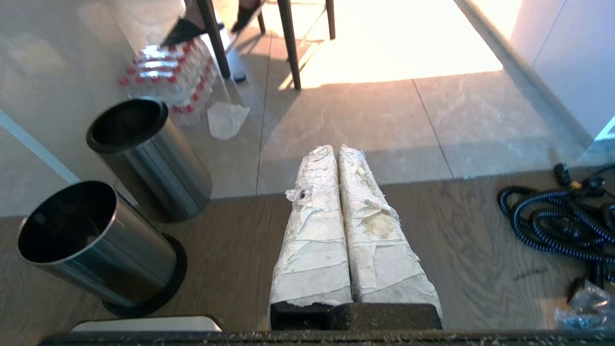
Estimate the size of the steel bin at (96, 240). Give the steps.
True span ~ 36.6 cm
Endpoints: (38, 205), (178, 289)
Apparent span = sqrt((178 - 38)**2 + (289 - 205)**2) = 163 px
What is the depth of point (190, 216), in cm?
93.5
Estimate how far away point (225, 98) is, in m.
1.30
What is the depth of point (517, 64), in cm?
126.2
